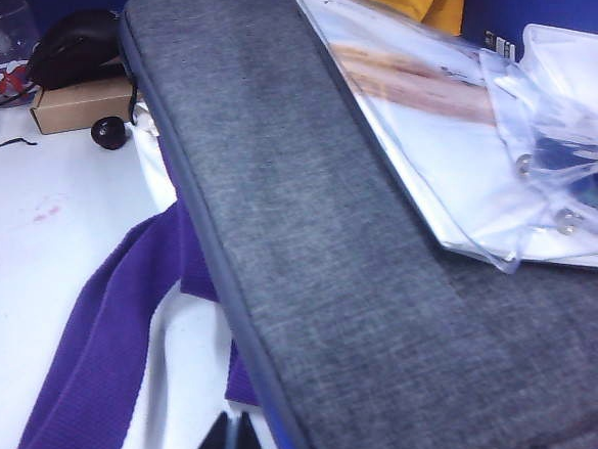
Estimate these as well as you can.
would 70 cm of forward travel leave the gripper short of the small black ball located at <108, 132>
no
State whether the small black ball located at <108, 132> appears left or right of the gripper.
left
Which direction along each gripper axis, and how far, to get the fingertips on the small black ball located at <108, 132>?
14.6 cm to the left, 5.3 cm down and 33.6 cm forward
